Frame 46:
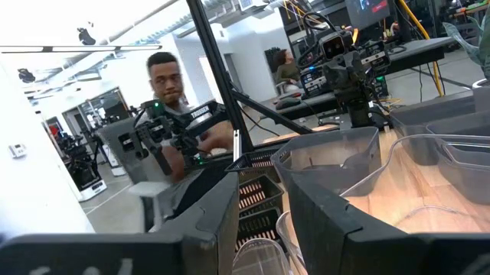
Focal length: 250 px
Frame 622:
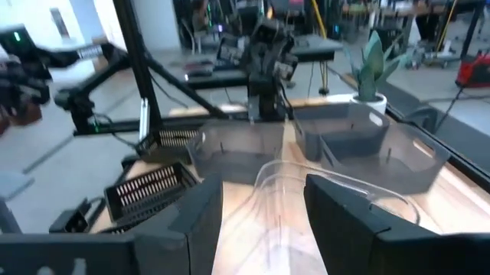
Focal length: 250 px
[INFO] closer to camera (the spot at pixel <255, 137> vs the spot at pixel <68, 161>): The spot at pixel <255, 137>.
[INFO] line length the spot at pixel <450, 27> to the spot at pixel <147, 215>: 5.44 m.
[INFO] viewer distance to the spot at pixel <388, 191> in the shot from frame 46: 0.42 m.
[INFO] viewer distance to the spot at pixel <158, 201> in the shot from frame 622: 0.50 m.
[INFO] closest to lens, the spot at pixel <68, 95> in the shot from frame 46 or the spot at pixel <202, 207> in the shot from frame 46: The spot at pixel <202, 207> in the shot from frame 46.
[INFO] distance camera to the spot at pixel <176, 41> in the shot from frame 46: 4.67 m.
